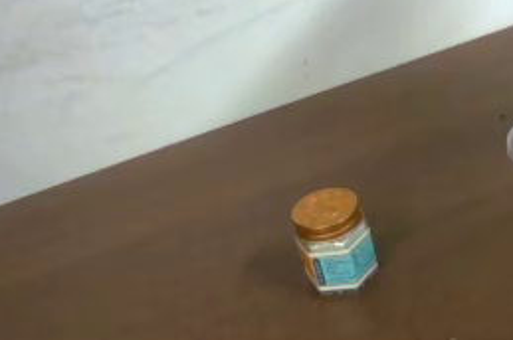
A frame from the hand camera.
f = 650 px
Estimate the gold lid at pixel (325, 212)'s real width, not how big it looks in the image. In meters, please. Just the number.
0.038
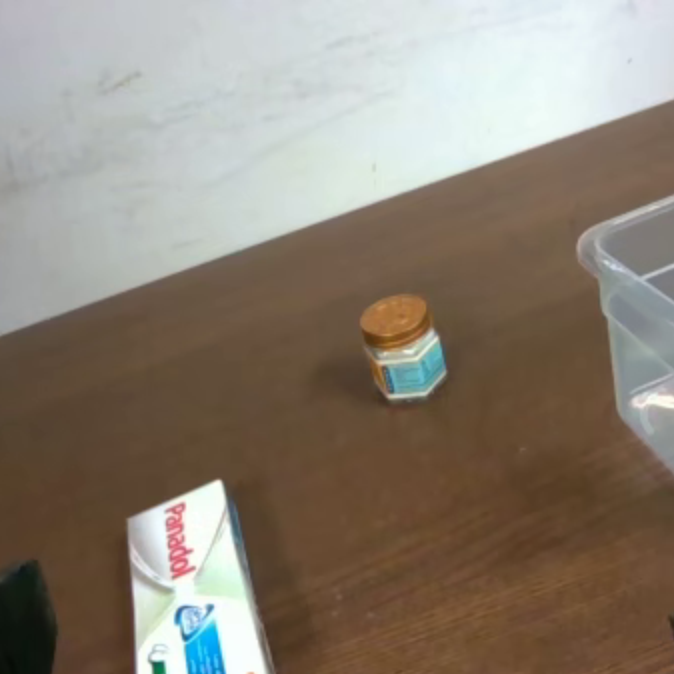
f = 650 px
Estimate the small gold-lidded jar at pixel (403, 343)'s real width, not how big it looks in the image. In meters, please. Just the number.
0.041
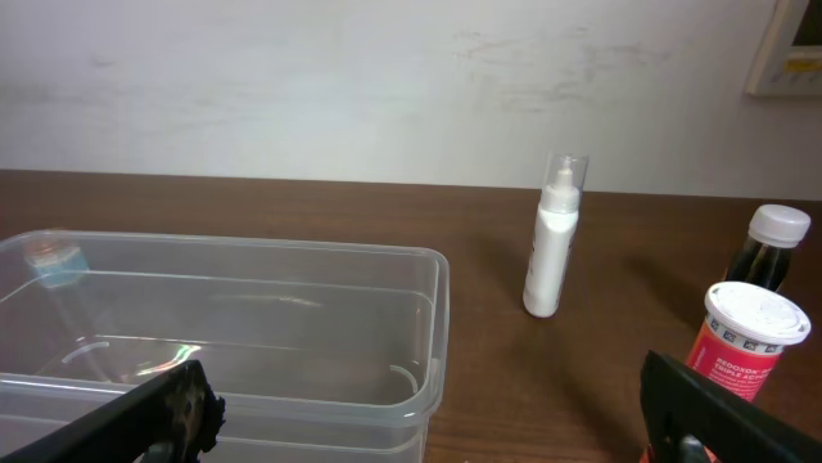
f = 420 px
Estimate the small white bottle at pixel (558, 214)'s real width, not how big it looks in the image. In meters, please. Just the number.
0.029
